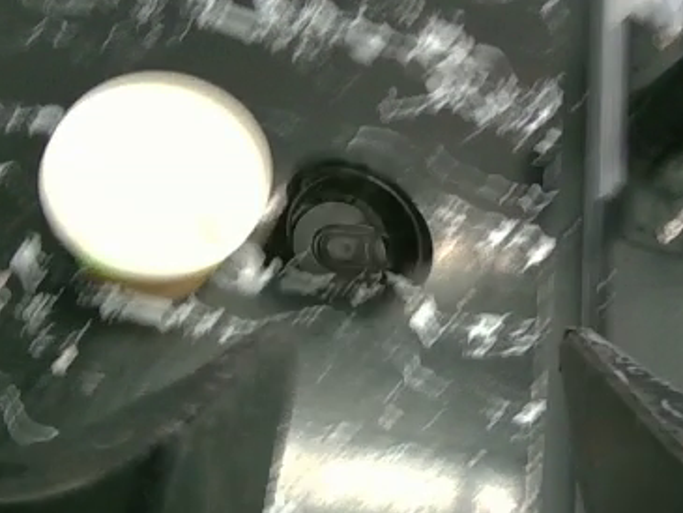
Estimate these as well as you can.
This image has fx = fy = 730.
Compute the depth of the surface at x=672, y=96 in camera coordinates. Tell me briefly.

Its depth is about 0.464 m.

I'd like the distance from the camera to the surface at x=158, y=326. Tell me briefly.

Roughly 0.390 m from the viewpoint.

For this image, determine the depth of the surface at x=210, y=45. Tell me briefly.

The depth is 0.456 m.

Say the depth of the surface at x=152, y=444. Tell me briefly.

0.086 m from the camera.

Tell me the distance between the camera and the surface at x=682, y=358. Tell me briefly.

0.460 m from the camera.

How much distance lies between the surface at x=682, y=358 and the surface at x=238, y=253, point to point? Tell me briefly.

0.293 m or so.

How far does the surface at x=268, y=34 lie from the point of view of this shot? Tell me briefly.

That's 0.469 m.

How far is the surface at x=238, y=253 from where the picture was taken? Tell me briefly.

It's about 0.414 m away.

